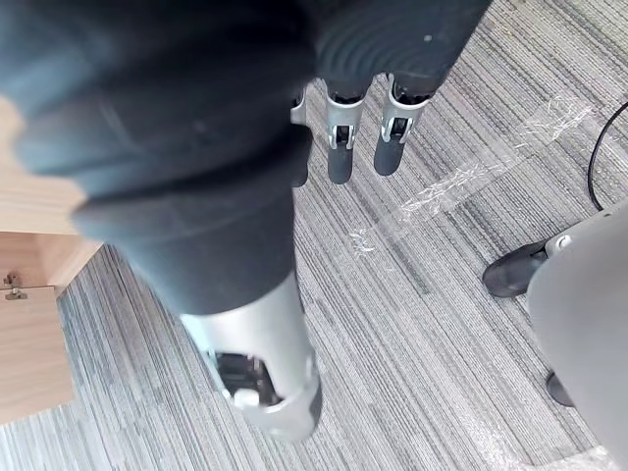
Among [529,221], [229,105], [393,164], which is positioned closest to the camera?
[229,105]

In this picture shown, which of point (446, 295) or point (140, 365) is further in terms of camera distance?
point (140, 365)

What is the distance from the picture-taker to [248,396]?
6.8 cm

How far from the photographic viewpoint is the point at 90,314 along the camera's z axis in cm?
111.7

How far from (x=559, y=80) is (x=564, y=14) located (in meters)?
0.11

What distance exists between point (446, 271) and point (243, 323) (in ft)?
1.82

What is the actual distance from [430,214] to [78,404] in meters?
1.45

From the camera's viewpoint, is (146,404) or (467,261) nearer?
(467,261)

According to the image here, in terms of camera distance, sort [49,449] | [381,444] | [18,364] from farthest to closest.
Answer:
[49,449] > [18,364] > [381,444]

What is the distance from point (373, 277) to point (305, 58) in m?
0.57

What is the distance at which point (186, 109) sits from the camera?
1.74 inches

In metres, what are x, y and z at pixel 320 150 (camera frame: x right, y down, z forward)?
(0.034, -0.215, 0.662)

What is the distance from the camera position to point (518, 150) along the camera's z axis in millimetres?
496

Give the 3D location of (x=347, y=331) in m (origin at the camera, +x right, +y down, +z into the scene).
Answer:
(0.091, 0.179, 0.629)

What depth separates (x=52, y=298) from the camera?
1.11 metres

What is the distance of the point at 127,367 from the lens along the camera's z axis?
1.00 metres

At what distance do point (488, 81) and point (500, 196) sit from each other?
0.20 metres

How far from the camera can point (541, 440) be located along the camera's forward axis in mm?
478

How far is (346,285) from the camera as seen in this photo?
631 mm

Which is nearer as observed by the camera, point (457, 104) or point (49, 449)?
point (457, 104)

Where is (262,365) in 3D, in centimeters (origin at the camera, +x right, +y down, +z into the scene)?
(-0.9, 2.5, 6.3)

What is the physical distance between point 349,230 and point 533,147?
1.114 ft

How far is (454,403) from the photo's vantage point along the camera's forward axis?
538mm
